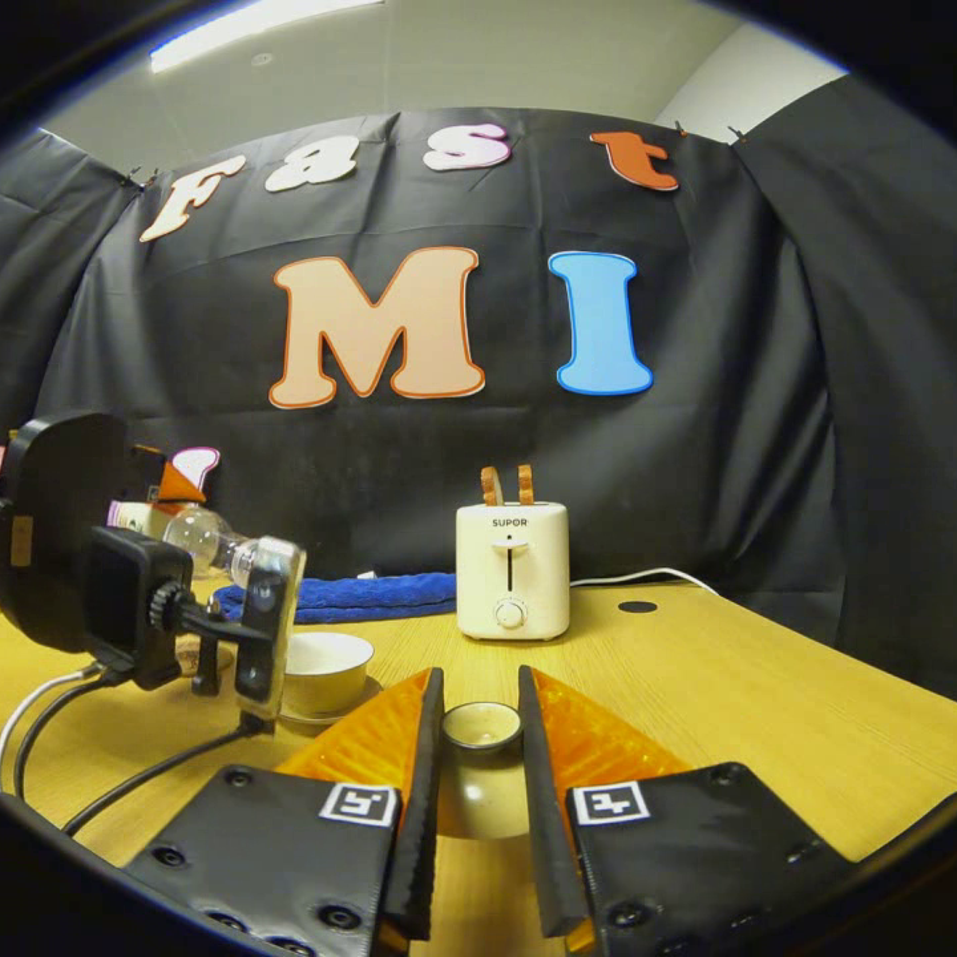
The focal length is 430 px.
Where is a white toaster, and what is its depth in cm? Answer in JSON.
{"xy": [512, 536], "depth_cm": 44.9}
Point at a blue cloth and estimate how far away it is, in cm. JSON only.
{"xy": [406, 596], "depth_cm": 57.1}
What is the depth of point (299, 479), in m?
0.728
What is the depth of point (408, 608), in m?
0.566
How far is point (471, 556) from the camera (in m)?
0.469
